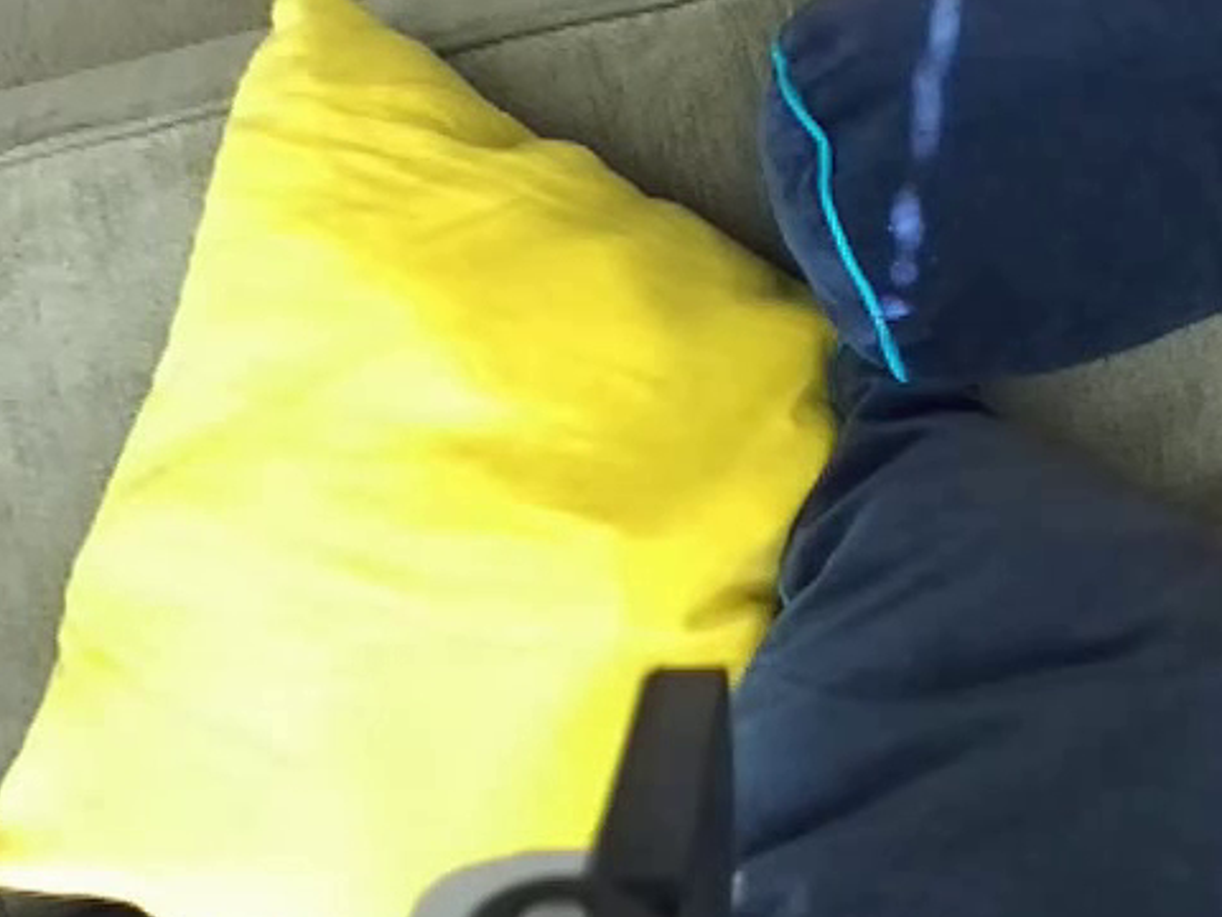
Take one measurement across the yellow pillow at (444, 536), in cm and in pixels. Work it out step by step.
Actual size ≈ 28.4 cm
Edges: (136, 423), (750, 649)
Size in the image = sqrt((750 - 136)^2 + (649 - 423)^2) = 654 px
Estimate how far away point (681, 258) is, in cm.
77.8
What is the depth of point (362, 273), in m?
0.742
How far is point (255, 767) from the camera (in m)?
0.768
